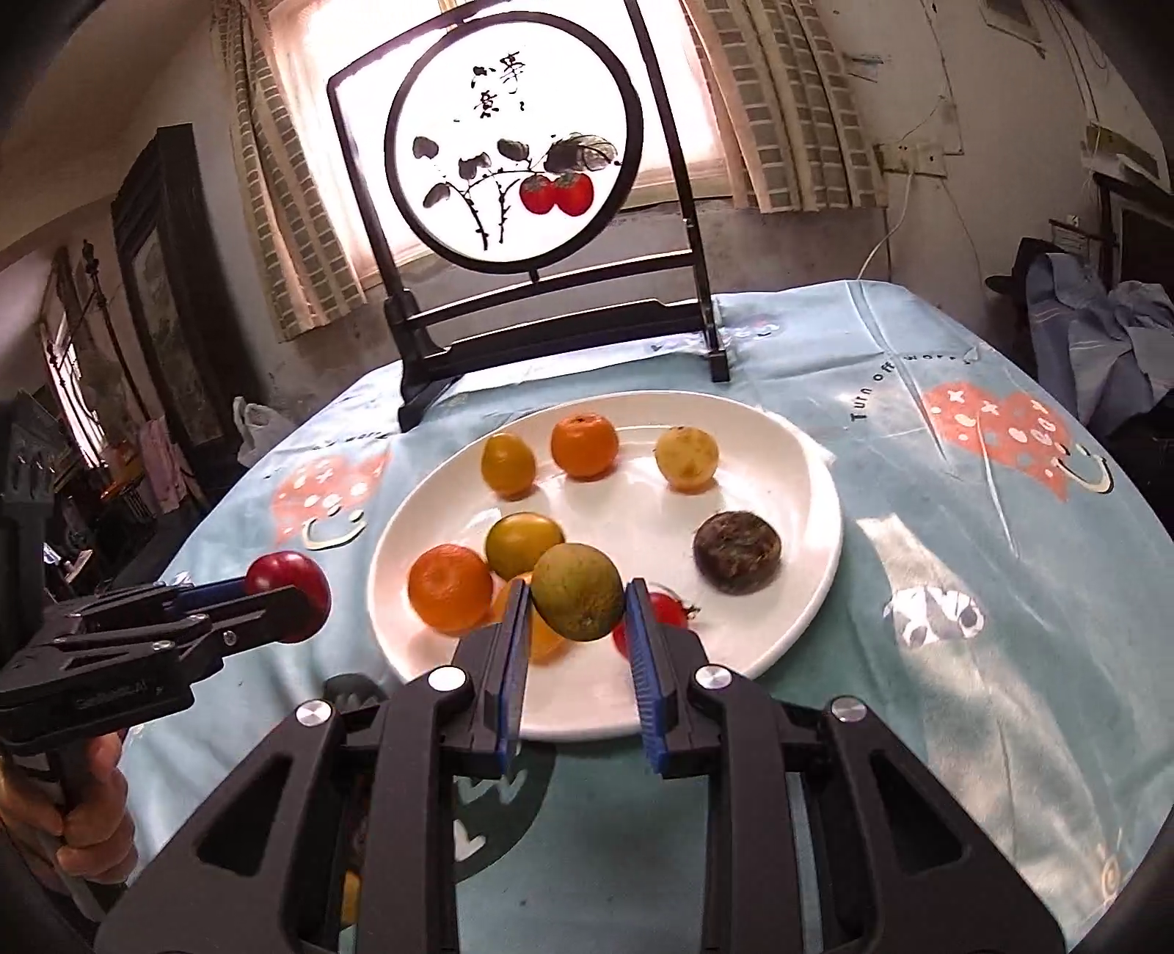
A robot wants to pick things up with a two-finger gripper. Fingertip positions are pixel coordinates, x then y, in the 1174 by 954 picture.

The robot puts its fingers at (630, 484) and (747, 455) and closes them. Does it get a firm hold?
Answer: Yes

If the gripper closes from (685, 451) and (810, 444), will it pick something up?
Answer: No

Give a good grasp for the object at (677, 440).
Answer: [[624, 474], [755, 465]]

